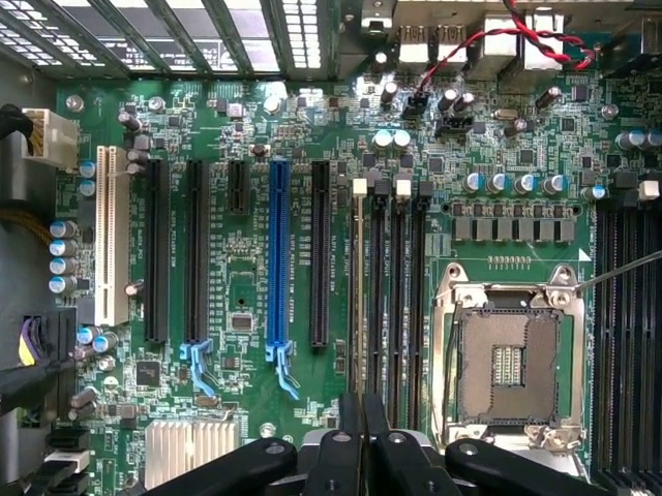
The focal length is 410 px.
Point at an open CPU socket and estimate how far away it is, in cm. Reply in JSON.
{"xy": [507, 363], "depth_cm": 20.6}
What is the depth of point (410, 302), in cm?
20.6
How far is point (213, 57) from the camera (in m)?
0.19
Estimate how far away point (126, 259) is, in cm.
20.4
